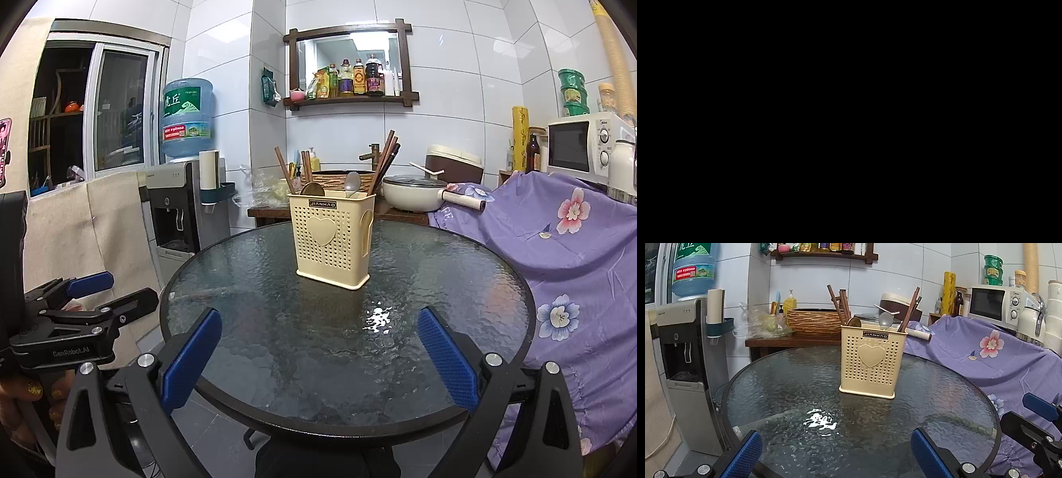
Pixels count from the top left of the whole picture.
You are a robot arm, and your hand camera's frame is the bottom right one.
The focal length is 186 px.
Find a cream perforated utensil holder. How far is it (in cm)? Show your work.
Position in the image: (872, 362)
Endpoints: (841, 356), (900, 365)
Span in the image = √((900 - 841)² + (365 - 356)²) = 60 px
Physical span ≈ 13.2 cm
Distance = focal length × physical span / span in the image = 186 × 13.2 / 60 = 40.9 cm
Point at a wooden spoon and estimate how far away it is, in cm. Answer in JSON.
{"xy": [854, 322], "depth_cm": 41.4}
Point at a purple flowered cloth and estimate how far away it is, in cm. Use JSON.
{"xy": [989, 355], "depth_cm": 70.0}
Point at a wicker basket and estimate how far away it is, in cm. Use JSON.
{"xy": [813, 322], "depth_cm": 93.7}
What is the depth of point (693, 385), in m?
0.750
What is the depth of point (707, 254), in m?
0.604
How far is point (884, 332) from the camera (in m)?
0.366
